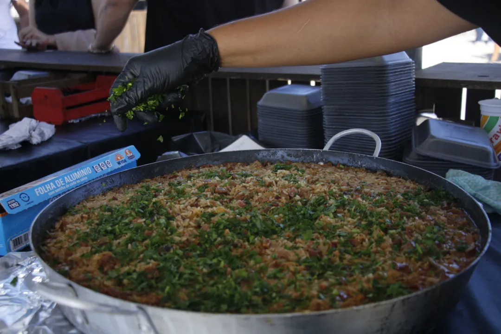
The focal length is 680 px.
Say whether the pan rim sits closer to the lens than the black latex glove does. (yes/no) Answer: yes
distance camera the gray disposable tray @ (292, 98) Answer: around 1.59 m
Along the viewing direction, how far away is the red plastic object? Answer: around 1.94 m
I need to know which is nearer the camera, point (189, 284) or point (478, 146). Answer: point (189, 284)
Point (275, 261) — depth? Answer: around 0.99 m
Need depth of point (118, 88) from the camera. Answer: around 1.21 m
